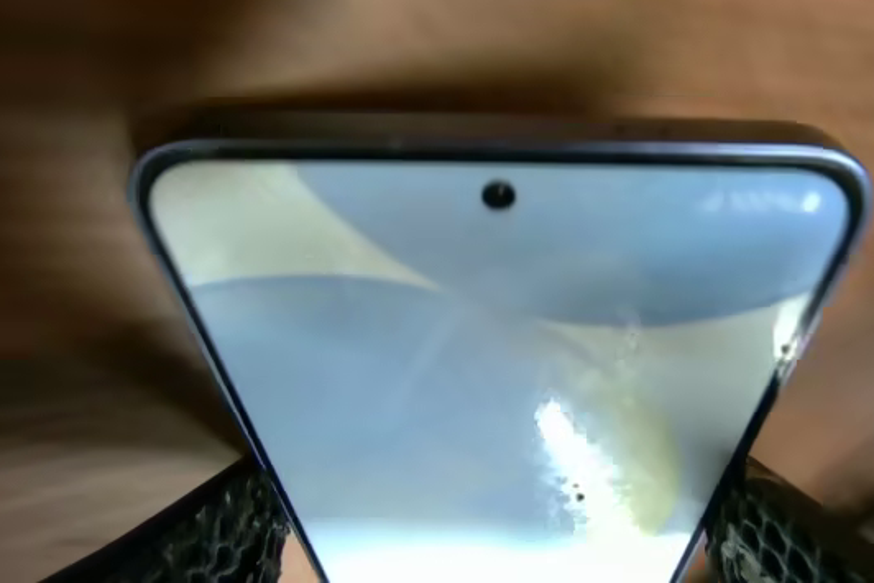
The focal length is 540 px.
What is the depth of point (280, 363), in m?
0.064
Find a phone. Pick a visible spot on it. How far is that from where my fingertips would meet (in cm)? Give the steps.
Where the fingertips would meet: at (503, 478), depth ≈ 9.5 cm
Phone: at (501, 298), depth ≈ 5.8 cm
Ahead = object depth - fingertip depth = 5.8 - 9.5 = -3.7 cm
Right of the fingertips ≈ 0.0 cm
Down from the fingertips ≈ -3.3 cm
Straight-line distance = √(ahead² + right² + down²) = √((-3.7)² + 0.0² + (-3.3)²) = 5.0 cm
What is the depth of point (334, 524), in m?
0.088
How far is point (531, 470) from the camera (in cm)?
7.9
